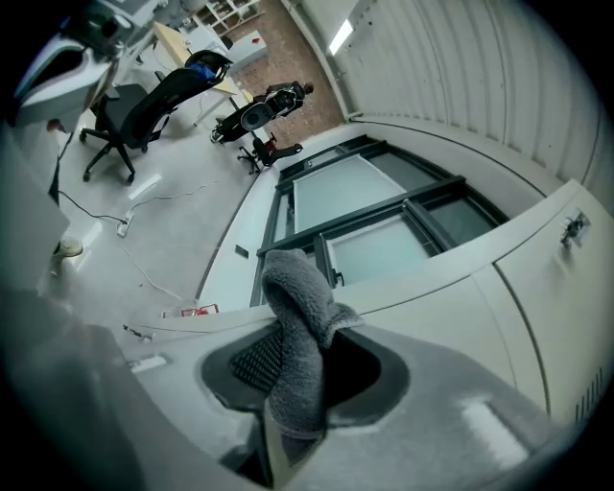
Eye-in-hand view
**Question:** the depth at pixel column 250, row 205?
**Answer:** 70.5 in

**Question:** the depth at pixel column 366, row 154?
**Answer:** 88.4 in

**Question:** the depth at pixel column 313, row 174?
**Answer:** 99.0 in

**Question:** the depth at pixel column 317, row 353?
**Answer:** 3.1 in

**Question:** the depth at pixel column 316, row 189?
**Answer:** 81.7 in

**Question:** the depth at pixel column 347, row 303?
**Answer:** 4.8 in

